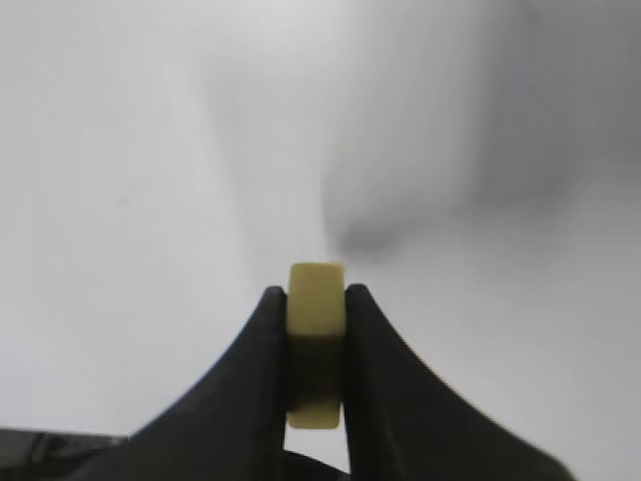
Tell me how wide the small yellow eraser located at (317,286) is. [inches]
0.4 in.

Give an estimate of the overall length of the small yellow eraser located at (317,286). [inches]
1.4 in.

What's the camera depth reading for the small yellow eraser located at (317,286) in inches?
4.2 in.

